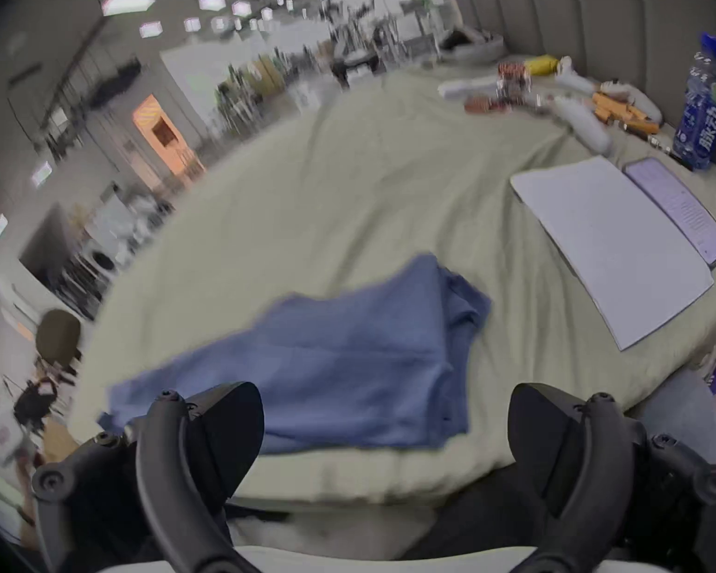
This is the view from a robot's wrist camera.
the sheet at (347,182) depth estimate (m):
0.401
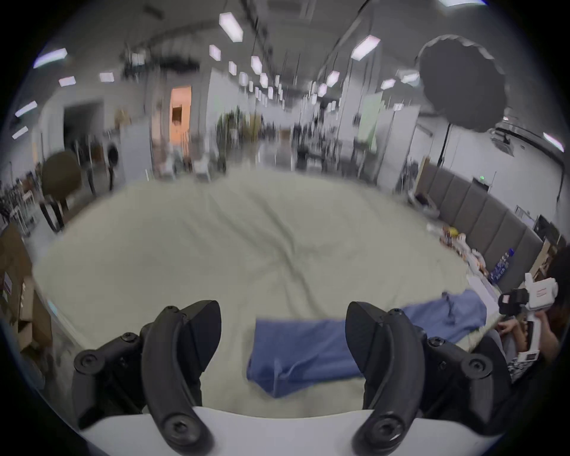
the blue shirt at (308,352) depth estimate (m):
0.212
